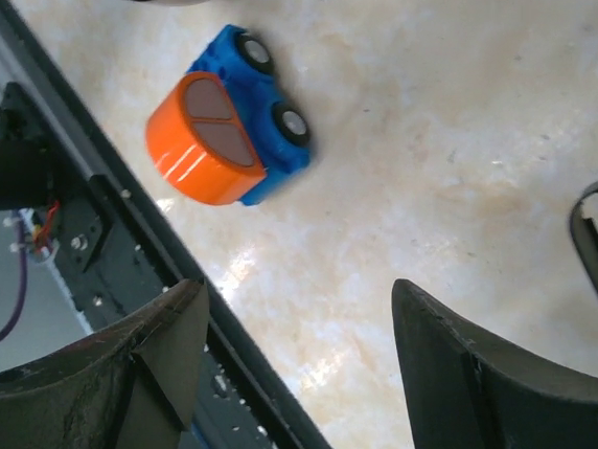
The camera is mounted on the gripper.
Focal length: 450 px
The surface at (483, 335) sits 10 centimetres from the camera.
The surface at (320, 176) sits 26 centimetres from the camera.
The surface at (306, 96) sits 25 centimetres from the camera.
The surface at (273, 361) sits 30 centimetres from the camera.
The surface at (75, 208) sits 40 centimetres from the camera.
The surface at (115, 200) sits 38 centimetres from the camera.
